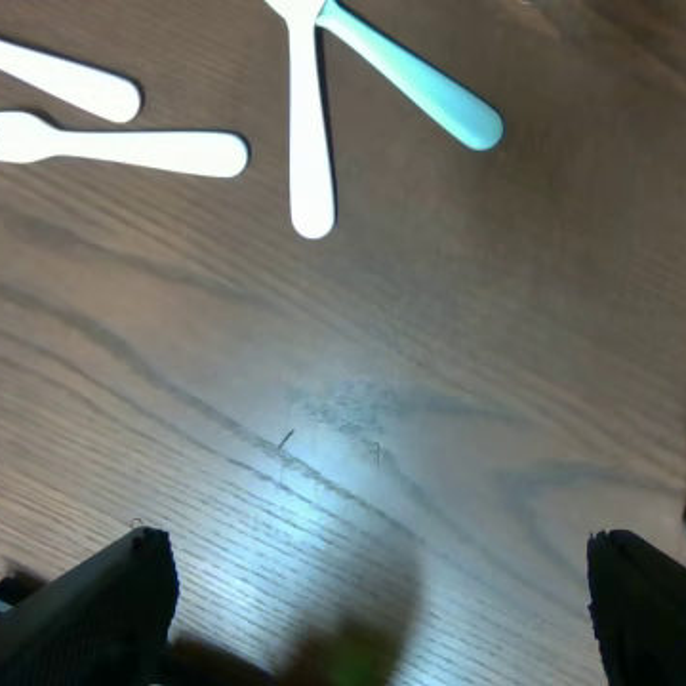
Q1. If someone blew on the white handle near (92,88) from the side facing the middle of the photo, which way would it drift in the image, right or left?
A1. left

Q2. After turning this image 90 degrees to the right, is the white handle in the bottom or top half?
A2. top

